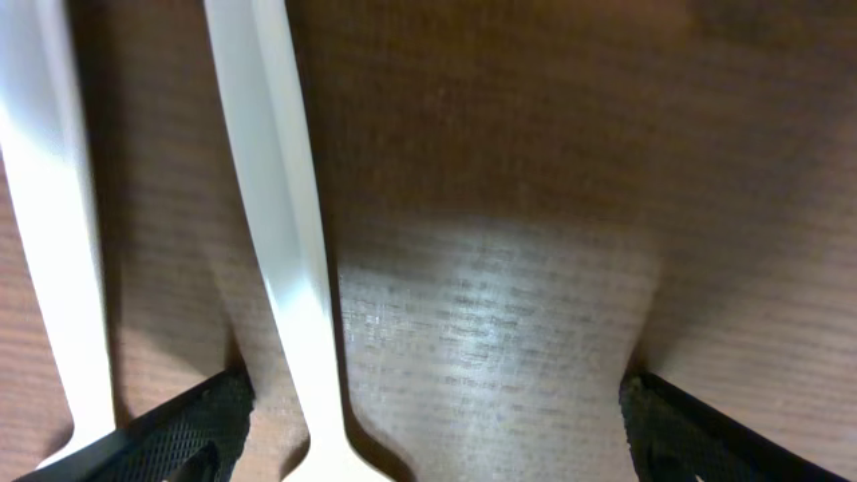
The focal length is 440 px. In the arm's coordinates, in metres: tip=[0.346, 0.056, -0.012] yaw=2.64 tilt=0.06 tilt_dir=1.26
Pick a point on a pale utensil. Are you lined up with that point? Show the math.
Pale utensil: at (43, 139)
Spot straight below the gripper: (428, 393)
Error right in the picture ≈ -0.059 m
Error up in the picture ≈ 0.057 m
Picture right, in the arm's axes = (cos(yaw), sin(yaw)) = (cos(2.64), sin(2.64)) = (-0.877, 0.481)
Picture up, in the arm's axes = (-sin(yaw), cos(yaw)) = (-0.481, -0.877)
Move = error right × picture right + error up × picture up = -0.059 × (-0.877, 0.481) + 0.057 × (-0.481, -0.877) = (0.024, -0.078) m
Target = tip + move = (0.346, 0.056) + (0.024, -0.078) = (0.370, -0.022) m
Distance to move = √(0.024² + (-0.078)²) = 0.082 m
Lined up (within 0.02 m)? 0.082 ≥ 0.02, so no
